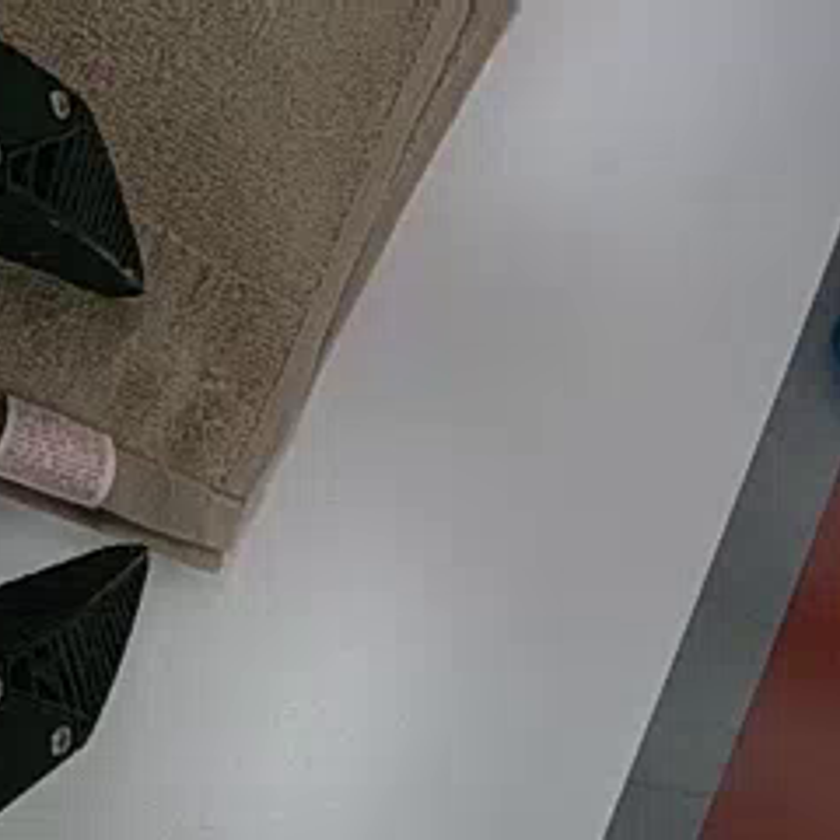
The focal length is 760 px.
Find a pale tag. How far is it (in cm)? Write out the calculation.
Position in the image: (50, 456)
Opposite edges: (42, 493), (67, 417)
Size in the image = √((67 - 42)² + (493 - 417)²) = 80 px
True size ≈ 1.9 cm
Depth = focal length × true size / size in the image = 760 × 1.9 / 80 = 18.1 cm
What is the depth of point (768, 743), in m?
1.889
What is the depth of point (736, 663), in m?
1.769
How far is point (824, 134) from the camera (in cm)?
33.8
